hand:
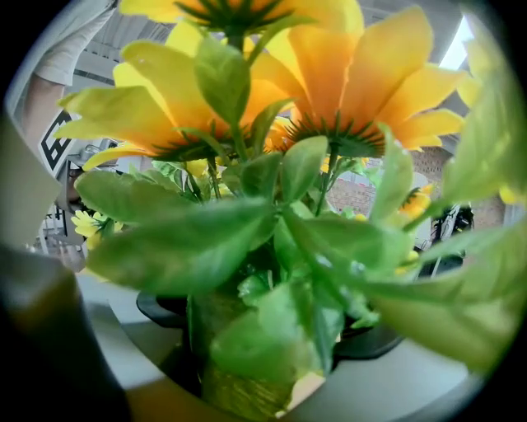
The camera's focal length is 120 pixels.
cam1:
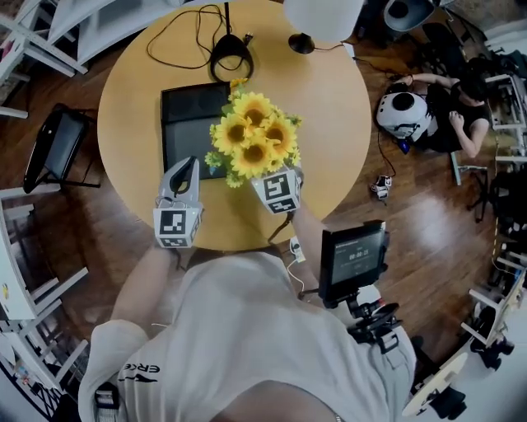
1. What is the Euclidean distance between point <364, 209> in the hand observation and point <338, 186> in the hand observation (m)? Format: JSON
{"estimate_m": 0.51}
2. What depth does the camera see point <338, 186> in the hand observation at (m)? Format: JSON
{"estimate_m": 1.65}
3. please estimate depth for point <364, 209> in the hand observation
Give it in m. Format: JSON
{"estimate_m": 1.51}
